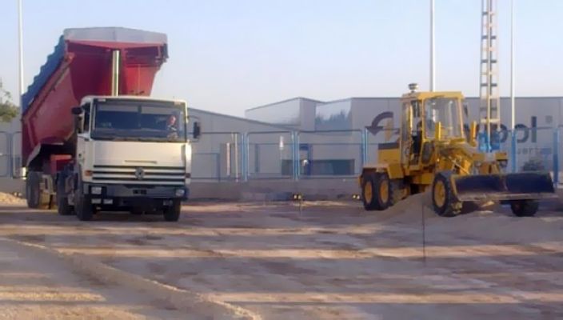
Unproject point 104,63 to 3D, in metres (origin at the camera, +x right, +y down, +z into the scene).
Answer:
(-4.51, -2.46, 24.77)

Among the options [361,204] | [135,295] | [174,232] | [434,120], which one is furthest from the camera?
[361,204]

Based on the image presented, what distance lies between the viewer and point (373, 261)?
16781 millimetres

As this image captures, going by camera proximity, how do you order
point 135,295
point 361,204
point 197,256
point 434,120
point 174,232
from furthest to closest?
point 361,204
point 434,120
point 174,232
point 197,256
point 135,295

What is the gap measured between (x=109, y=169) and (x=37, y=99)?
540 centimetres

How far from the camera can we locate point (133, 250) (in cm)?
1831

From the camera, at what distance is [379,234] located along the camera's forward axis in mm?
21750

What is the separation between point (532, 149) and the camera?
121ft

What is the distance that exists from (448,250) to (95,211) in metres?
10.3

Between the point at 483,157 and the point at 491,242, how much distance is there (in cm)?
528

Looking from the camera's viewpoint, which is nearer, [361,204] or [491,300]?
[491,300]

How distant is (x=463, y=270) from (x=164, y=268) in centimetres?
482

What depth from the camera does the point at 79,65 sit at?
974 inches

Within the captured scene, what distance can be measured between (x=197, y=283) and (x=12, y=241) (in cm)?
659

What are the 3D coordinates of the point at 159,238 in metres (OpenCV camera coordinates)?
(-2.59, 1.65, 20.61)

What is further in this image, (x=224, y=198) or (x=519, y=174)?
(x=224, y=198)

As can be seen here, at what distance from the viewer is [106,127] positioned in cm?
2291

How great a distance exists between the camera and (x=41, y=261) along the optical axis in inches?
614

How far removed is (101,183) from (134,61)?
3579 millimetres

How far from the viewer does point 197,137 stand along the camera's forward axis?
23.8 m

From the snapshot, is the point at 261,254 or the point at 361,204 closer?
the point at 261,254

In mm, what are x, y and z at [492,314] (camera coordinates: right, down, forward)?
(2526, 1855, 11648)

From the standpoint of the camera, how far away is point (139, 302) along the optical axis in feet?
38.9
